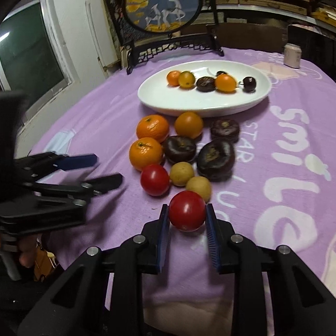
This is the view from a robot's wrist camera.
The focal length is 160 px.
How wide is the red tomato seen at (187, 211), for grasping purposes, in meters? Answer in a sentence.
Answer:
The width across the red tomato seen at (187, 211) works out to 0.026 meters.
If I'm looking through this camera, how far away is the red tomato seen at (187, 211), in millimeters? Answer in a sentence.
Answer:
The red tomato seen at (187, 211) has a depth from the camera of 105 millimeters.
